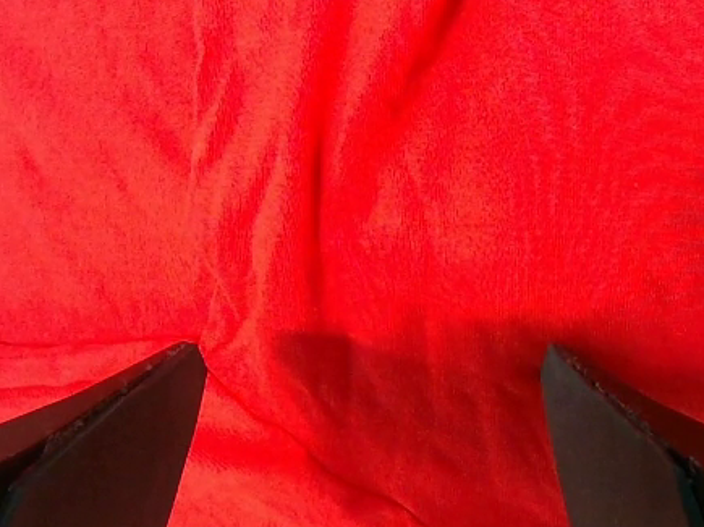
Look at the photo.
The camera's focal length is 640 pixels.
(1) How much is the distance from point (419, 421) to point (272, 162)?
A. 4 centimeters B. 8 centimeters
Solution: B. 8 centimeters
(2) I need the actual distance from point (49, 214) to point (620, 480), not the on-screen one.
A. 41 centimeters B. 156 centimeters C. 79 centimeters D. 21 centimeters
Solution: D. 21 centimeters
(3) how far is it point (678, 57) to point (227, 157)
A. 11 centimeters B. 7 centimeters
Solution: A. 11 centimeters
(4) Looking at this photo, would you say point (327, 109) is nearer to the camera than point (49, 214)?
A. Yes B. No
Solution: A. Yes
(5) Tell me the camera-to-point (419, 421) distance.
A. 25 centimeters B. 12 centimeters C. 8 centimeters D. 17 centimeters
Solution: D. 17 centimeters
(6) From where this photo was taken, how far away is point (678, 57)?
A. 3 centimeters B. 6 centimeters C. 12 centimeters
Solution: C. 12 centimeters
